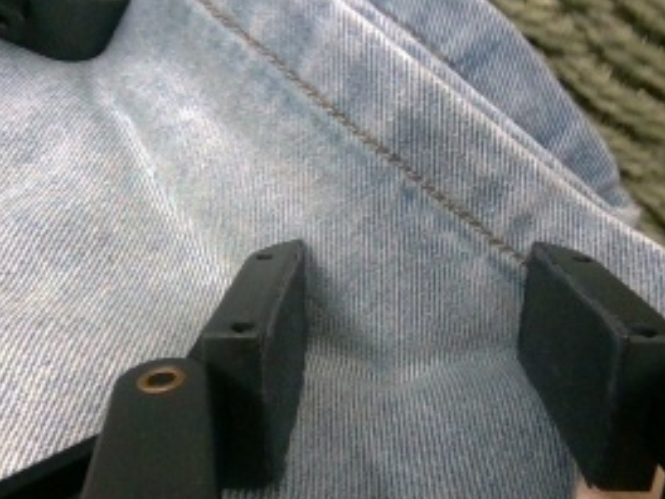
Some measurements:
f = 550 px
> Quick sanity check: the point at (431,205) more than 5 centimetres out from the camera?
Yes.
> I'm checking: the point at (323,404) further than 5.5 centimetres from the camera?
Yes.
> i need the depth for the point at (653,467)
I need it in centimeters.
7.2 centimetres.
> What distance is there between the point at (323,404) and the point at (343,260) (centimeters)?
2.4 centimetres.
> How far back from the lens is the point at (290,331) (centimeters)?
8.4 centimetres.
